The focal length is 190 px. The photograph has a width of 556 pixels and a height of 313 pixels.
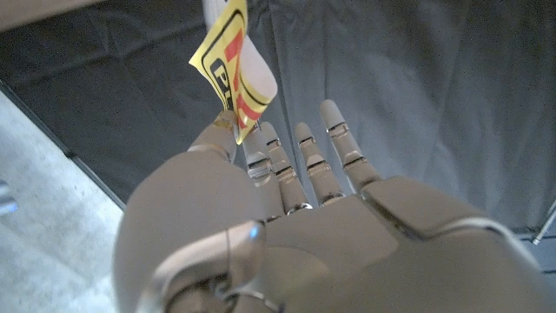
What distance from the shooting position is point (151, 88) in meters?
0.516

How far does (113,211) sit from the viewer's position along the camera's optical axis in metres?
0.869

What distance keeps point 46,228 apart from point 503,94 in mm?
1379

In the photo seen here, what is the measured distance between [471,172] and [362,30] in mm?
550

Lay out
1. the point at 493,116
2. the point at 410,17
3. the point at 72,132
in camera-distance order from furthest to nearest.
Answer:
the point at 72,132 → the point at 493,116 → the point at 410,17

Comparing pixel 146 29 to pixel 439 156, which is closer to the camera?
pixel 146 29

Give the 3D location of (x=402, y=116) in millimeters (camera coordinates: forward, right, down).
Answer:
(516, 343, -111)

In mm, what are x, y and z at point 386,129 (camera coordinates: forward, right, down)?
(537, 312, -83)

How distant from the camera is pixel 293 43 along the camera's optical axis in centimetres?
43.2

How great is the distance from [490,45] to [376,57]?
9.54 inches

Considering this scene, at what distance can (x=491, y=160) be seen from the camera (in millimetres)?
577

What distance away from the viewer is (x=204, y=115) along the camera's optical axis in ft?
1.794

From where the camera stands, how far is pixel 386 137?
55.2 centimetres

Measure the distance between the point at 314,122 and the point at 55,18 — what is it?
0.649 metres

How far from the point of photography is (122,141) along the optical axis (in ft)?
2.042

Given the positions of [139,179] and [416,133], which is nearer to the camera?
[416,133]

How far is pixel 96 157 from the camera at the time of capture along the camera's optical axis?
0.670m
